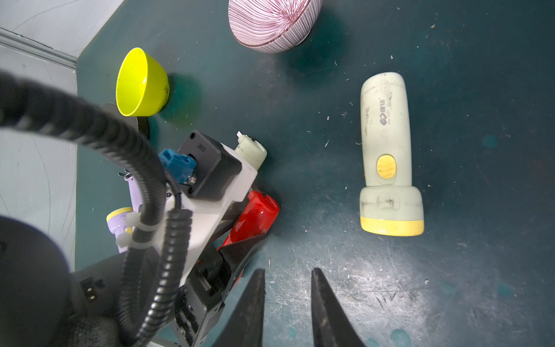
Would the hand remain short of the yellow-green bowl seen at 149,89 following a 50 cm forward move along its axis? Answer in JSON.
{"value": false}

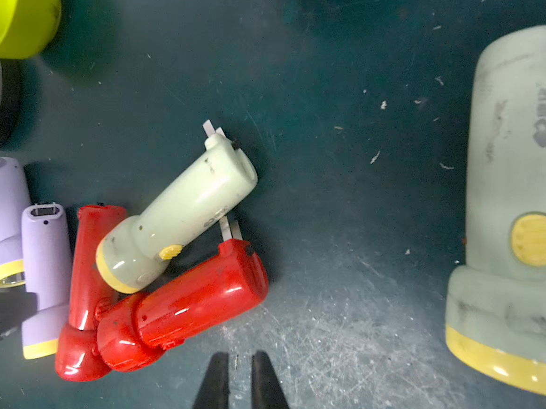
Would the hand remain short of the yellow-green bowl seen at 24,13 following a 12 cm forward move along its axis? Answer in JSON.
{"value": true}

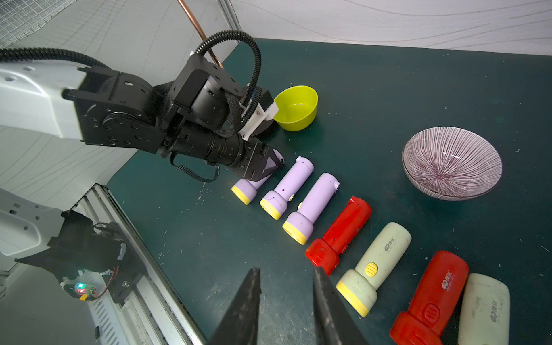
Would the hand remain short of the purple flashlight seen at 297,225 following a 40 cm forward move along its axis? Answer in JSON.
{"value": false}

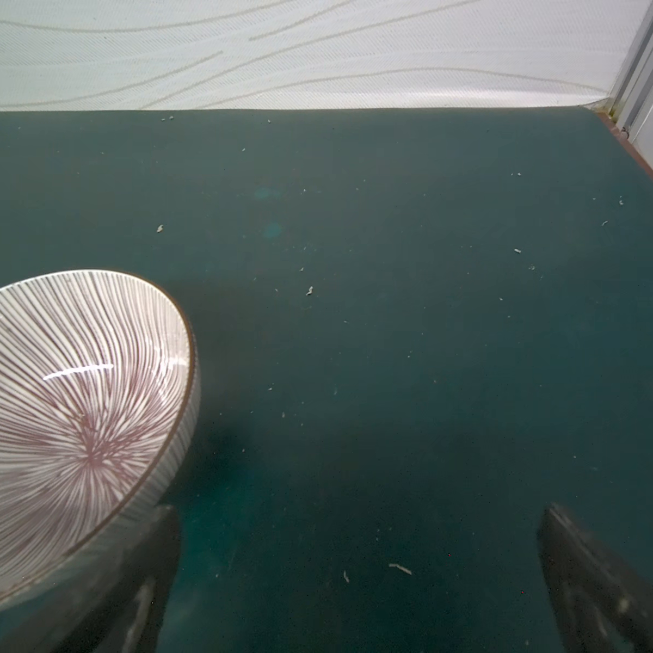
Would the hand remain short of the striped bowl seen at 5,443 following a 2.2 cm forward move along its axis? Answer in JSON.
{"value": true}

